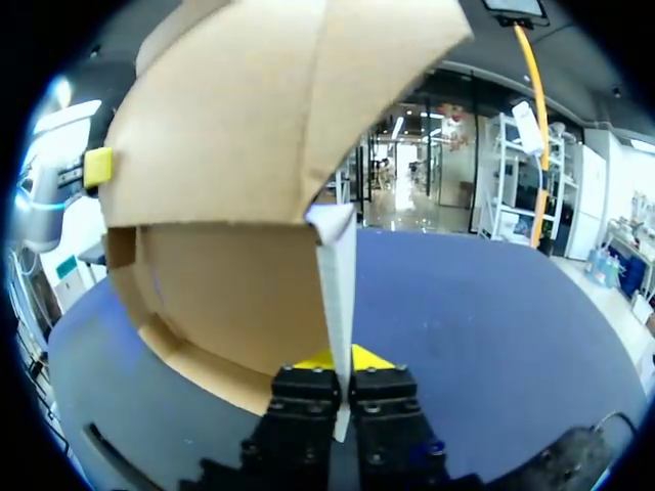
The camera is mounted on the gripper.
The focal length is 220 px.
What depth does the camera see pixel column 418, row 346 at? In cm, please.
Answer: 19.1
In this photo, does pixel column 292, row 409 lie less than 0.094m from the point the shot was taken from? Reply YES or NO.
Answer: YES
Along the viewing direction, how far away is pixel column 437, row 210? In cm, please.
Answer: 331.5
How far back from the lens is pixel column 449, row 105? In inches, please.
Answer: 88.3
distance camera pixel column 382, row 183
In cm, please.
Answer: 378.6
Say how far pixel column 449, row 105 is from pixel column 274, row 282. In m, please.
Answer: 3.562
